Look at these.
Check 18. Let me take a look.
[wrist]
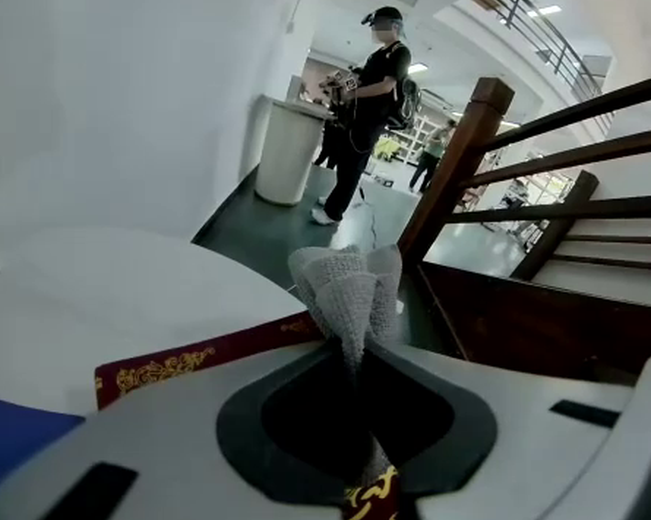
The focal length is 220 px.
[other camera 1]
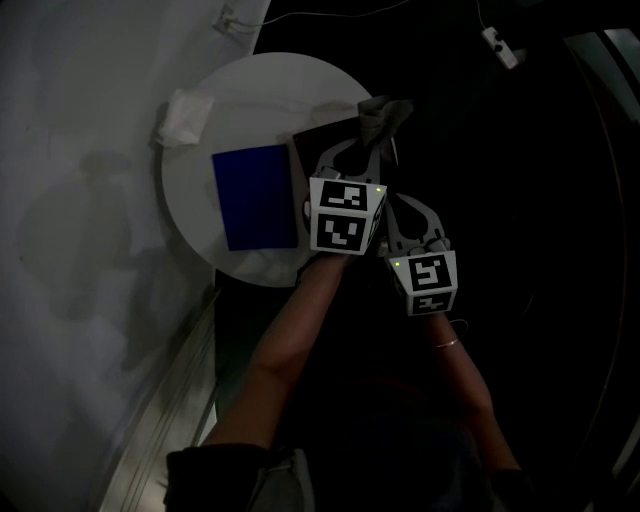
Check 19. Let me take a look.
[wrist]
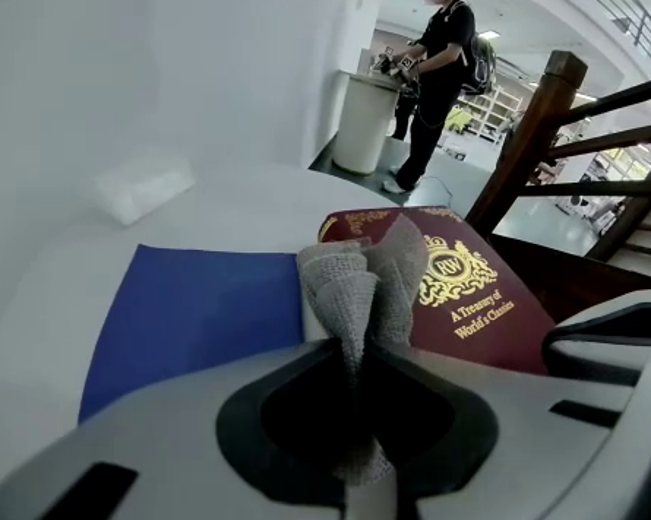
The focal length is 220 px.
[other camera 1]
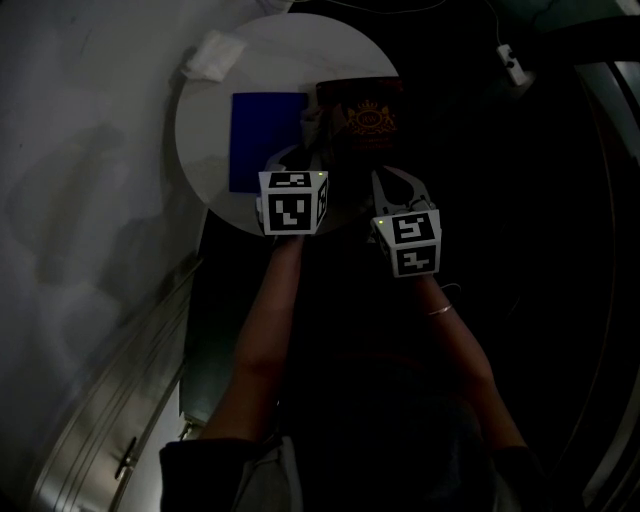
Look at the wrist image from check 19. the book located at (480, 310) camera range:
14cm
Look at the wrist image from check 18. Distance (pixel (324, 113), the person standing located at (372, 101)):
34cm
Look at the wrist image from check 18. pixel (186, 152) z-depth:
70cm
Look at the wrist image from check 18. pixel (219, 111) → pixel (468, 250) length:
258cm
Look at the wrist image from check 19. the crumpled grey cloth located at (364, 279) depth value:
10cm
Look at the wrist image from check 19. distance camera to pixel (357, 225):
18cm
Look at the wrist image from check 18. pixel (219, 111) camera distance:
83cm
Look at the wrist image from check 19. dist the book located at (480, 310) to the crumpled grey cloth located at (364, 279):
11cm
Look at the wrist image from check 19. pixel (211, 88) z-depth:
39cm
